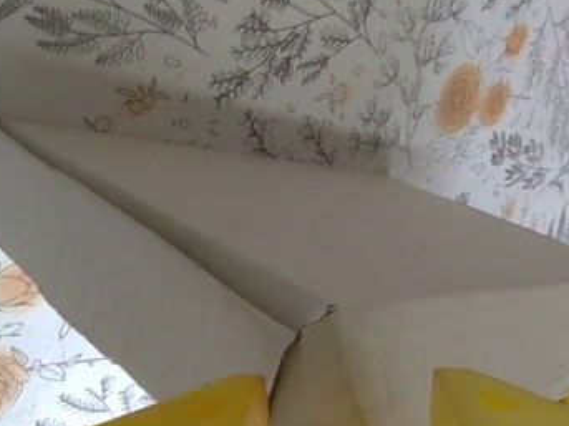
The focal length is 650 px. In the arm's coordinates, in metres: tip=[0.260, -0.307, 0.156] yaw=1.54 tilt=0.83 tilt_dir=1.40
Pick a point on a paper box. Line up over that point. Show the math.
Paper box: pixel (203, 264)
Spot straight below the gripper: (287, 355)
Gap right in the image ~ 0.002 m
Gap up in the image ~ 0.004 m
Image right, in the arm's axes = (cos(yaw), sin(yaw)) = (cos(1.54), sin(1.54)) = (0.031, 1.000)
Image up, in the arm's axes = (-sin(yaw), cos(yaw)) = (-1.000, 0.031)
Move = gap right * image right + gap up * image up = 0.002 * (0.031, 1.000) + 0.004 * (-1.000, 0.031) = (-0.004, 0.002) m
Target = tip + move = (0.260, -0.307) + (-0.004, 0.002) = (0.256, -0.305) m
Distance to move = sqrt((-0.004)**2 + 0.002**2) = 0.004 m
Lined up to begin with (within 0.02 m)? 0.004 < 0.02, so yes
